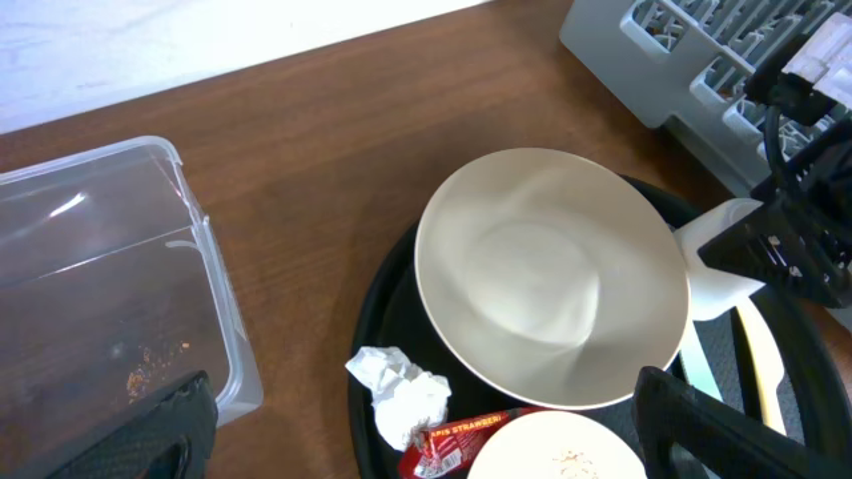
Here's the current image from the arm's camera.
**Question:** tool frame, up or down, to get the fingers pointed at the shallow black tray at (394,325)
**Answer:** Down

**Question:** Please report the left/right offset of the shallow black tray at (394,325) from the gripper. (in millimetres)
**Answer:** 26 mm left

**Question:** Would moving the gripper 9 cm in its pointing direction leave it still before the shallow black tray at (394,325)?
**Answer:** Yes

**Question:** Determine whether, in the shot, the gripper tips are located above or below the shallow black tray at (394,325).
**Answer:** Below

